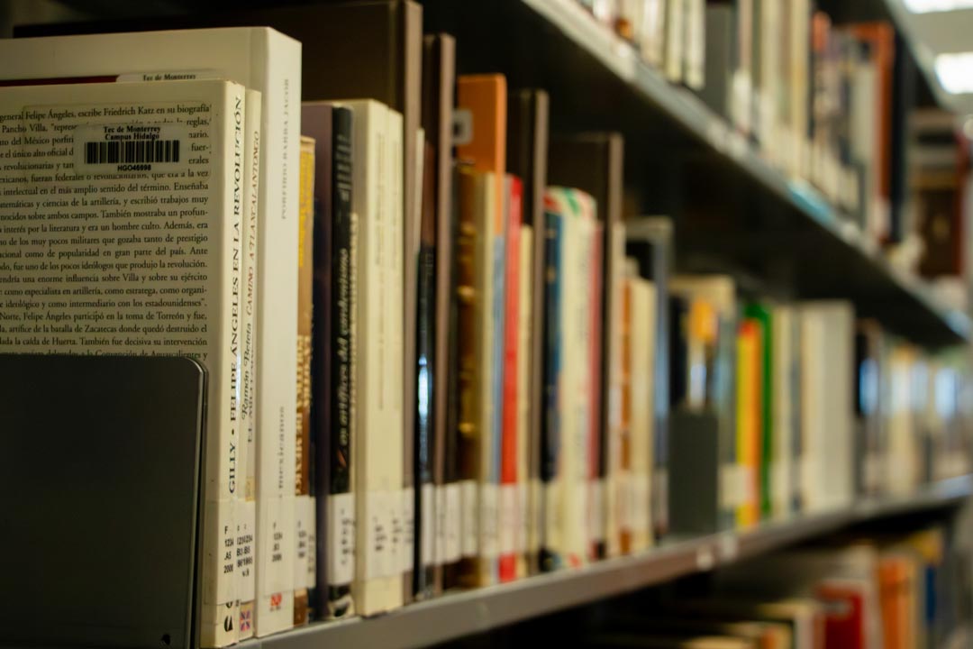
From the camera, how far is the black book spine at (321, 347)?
It's roughly 89.8 centimeters from the lens.
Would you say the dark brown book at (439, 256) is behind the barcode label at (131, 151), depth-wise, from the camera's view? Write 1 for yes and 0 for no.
1
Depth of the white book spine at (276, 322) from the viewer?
84.2 centimeters.
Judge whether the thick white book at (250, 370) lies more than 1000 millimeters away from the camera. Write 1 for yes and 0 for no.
0
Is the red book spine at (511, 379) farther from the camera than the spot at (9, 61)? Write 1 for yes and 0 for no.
1
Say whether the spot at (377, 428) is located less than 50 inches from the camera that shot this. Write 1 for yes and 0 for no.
1
